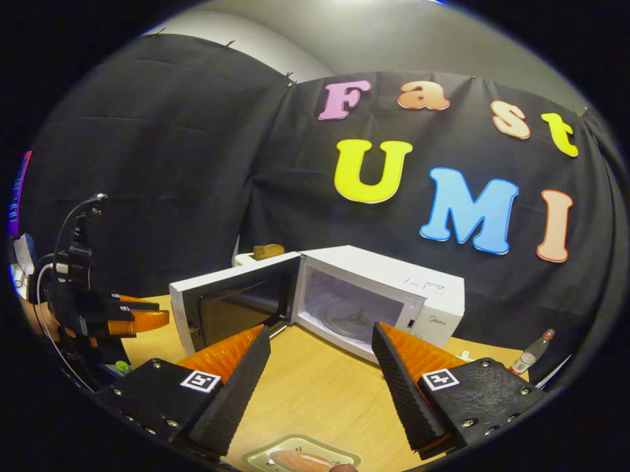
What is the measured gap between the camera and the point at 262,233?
40.72 inches

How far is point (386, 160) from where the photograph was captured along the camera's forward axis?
0.747 m

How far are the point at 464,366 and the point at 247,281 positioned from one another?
0.338 m

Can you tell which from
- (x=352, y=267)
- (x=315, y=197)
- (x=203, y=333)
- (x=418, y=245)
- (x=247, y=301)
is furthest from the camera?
(x=315, y=197)

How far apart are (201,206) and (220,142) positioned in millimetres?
457

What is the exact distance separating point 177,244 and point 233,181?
0.542m

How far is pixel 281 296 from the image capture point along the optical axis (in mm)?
492

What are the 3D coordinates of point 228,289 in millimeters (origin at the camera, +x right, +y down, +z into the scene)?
(-136, 94, 299)

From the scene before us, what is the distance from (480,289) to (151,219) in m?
1.565

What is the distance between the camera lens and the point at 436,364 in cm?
7.5

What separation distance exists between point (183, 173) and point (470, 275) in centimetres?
148.3

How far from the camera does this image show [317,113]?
94.1 cm

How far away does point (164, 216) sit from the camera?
976 mm

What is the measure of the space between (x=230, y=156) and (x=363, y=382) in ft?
4.242

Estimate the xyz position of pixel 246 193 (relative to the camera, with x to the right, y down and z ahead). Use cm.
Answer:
(-37.9, -27.0, 109.3)

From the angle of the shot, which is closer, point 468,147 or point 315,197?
point 468,147

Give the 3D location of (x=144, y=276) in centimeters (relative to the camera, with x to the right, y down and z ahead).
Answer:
(-95.8, 24.6, 86.1)

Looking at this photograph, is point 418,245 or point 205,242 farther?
point 205,242

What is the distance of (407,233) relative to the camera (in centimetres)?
70.7

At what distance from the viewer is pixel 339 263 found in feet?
1.563

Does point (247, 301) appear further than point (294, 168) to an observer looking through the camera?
No

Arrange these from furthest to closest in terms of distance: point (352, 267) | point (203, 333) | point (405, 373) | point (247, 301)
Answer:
point (352, 267), point (247, 301), point (203, 333), point (405, 373)

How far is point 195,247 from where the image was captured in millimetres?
1118
